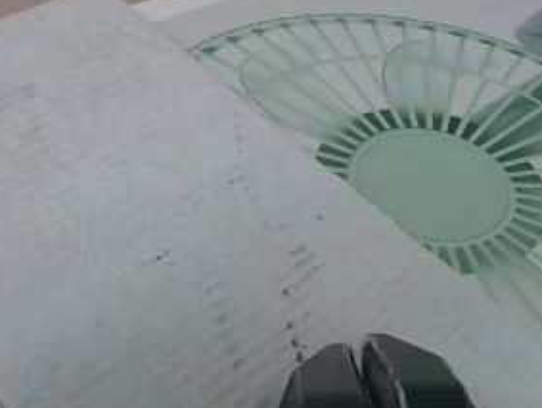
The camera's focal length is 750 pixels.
### How far apart, point to point, are point (25, 340) and point (391, 125)? (Unit: inches) Number only.
3

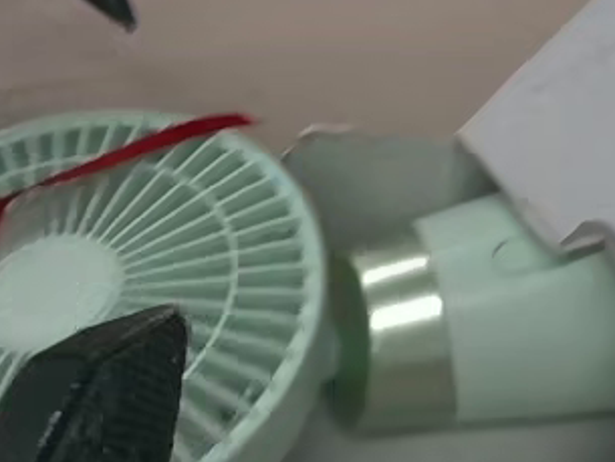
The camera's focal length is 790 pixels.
### How far apart, point to point, are point (238, 452) and point (152, 412)? (Unit: inches) Number only.
4

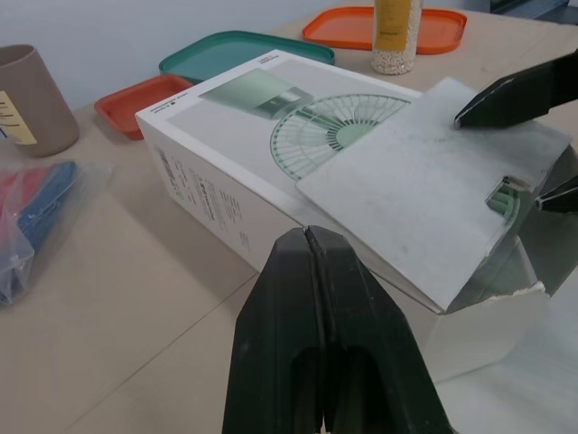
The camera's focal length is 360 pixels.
### How far apart, point to point, are point (265, 184) and point (447, 100)? (Unit: inches) Number only.
5

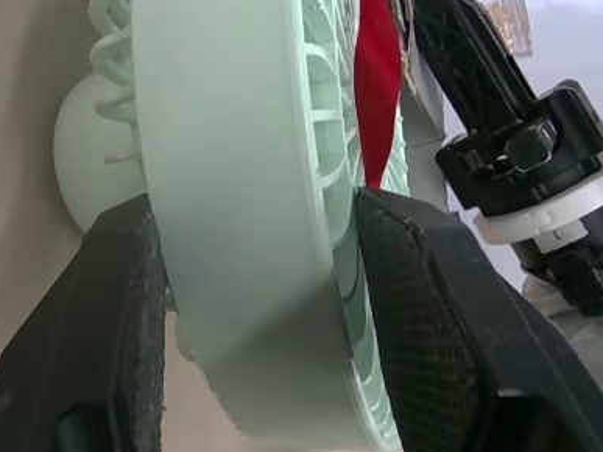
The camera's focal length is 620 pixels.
### How far apart, point to point, are point (161, 215) and point (268, 38)? (Unit: inches) Number only.
1

